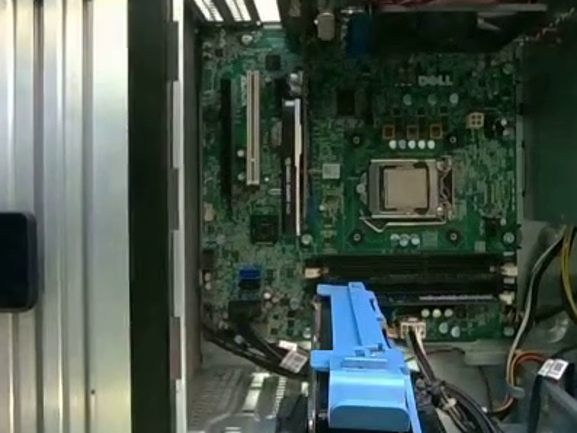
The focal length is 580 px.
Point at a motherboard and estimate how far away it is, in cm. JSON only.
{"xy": [366, 169], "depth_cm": 44.3}
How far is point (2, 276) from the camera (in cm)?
44.6
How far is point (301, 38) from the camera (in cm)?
44.2
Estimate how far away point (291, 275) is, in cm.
44.3
